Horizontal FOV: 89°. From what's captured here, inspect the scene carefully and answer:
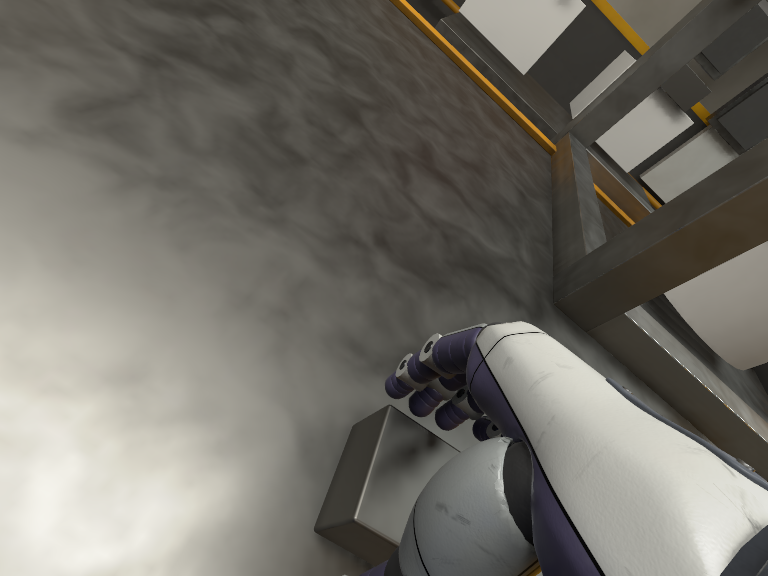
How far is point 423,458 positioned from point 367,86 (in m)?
0.47

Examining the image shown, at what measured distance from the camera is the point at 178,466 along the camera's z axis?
0.17 meters

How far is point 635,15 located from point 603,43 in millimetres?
567

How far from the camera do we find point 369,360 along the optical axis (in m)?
0.27

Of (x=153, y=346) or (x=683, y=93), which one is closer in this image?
(x=153, y=346)

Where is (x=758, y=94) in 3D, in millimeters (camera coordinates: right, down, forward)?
(3043, -1572, 3163)

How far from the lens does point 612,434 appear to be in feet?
0.25

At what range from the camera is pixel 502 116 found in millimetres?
829

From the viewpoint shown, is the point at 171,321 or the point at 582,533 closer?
the point at 582,533

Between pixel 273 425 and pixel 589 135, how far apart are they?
0.96 meters

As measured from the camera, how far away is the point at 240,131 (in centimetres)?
31.9

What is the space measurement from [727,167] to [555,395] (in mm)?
442

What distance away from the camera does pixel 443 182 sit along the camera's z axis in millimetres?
488

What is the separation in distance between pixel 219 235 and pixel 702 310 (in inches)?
28.14

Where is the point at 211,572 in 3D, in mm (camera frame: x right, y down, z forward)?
(-71, 117, 161)

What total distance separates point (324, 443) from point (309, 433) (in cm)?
1.0

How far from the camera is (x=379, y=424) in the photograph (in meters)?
0.20

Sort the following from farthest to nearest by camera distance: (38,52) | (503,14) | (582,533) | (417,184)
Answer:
(503,14) > (417,184) > (38,52) > (582,533)

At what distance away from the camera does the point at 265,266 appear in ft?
0.85

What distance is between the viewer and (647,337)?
468mm

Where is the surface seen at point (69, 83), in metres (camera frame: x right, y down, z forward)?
(-0.201, -0.131, 0.249)

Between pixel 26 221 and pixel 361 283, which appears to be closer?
pixel 26 221

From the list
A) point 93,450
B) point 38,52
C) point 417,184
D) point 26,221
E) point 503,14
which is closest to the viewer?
point 93,450
